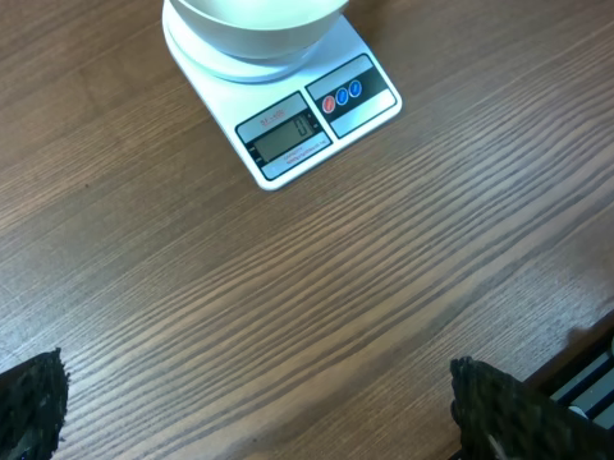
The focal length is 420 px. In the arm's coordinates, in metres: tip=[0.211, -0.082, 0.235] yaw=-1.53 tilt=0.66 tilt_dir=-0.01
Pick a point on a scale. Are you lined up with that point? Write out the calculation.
Scale: at (297, 104)
Where the gripper would land if lowered vertically: (255, 333)
Error right in the image ≈ 0.033 m
Error up in the image ≈ 0.192 m
Image right, in the arm's axes = (cos(yaw), sin(yaw)) = (cos(-1.53), sin(-1.53)) = (0.041, -0.999)
Image up, in the arm's axes = (-sin(yaw), cos(yaw)) = (0.999, 0.041)
Move = error right * image right + error up * image up = 0.033 * (0.041, -0.999) + 0.192 * (0.999, 0.041) = (0.193, -0.025) m
New position = tip + move = (0.211, -0.082) + (0.193, -0.025) = (0.404, -0.107) m
Length of the move = sqrt(0.193^2 + (-0.025)^2) = 0.195 m
Lined up (within 0.02 m)? 0.195 >= 0.02, so no
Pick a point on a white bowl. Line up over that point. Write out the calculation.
White bowl: at (257, 30)
Where the gripper would land if lowered vertically: (255, 333)
Error right in the image ≈ -0.003 m
Error up in the image ≈ 0.199 m
Image right, in the arm's axes = (cos(yaw), sin(yaw)) = (cos(-1.53), sin(-1.53)) = (0.041, -0.999)
Image up, in the arm's axes = (-sin(yaw), cos(yaw)) = (0.999, 0.041)
Move = error right * image right + error up * image up = -0.003 * (0.041, -0.999) + 0.199 * (0.999, 0.041) = (0.199, 0.011) m
New position = tip + move = (0.211, -0.082) + (0.199, 0.011) = (0.410, -0.071) m
Length of the move = sqrt(0.199^2 + 0.011^2) = 0.199 m
Lined up already (within 0.02 m)? 0.199 >= 0.02, so no
